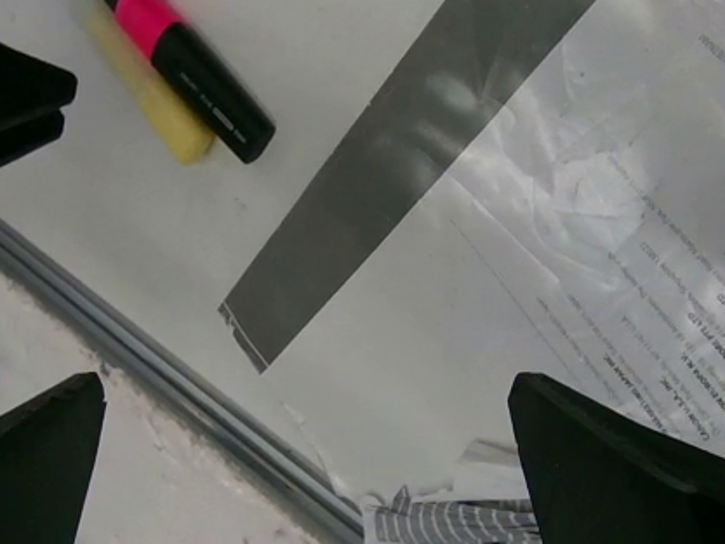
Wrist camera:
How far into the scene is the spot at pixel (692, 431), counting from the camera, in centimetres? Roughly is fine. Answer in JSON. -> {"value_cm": 23}
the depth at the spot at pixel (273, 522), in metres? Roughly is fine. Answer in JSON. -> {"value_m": 0.39}
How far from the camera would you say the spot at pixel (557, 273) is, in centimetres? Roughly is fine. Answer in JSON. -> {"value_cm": 25}
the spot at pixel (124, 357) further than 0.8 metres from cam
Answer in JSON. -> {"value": false}
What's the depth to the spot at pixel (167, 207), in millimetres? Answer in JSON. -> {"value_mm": 375}
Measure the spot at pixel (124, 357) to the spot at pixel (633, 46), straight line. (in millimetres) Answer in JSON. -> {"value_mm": 351}
